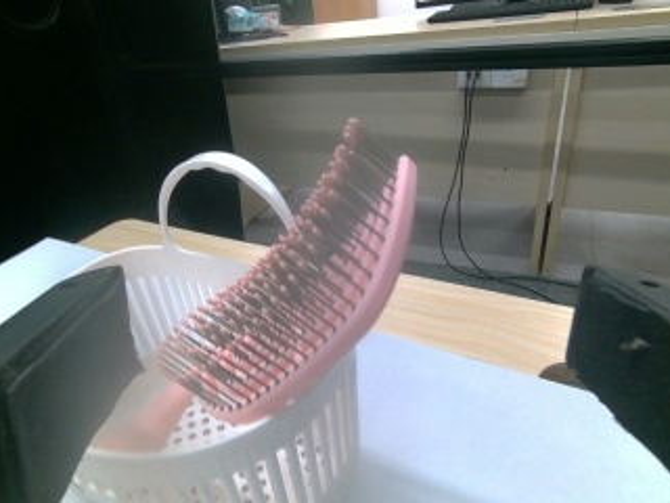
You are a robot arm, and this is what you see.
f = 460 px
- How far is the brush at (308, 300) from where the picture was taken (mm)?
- 139 mm, roughly.
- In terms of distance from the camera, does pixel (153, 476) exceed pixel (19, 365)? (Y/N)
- Y
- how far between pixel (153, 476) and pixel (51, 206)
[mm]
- The distance is about 1447 mm.
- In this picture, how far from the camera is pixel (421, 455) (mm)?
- The camera is 238 mm from pixel (421, 455).
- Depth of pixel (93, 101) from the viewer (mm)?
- 1368 mm from the camera.
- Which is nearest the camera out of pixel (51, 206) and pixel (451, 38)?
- It's pixel (451, 38).
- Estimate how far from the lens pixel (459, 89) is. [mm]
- Pixel (459, 89) sits about 1256 mm away.
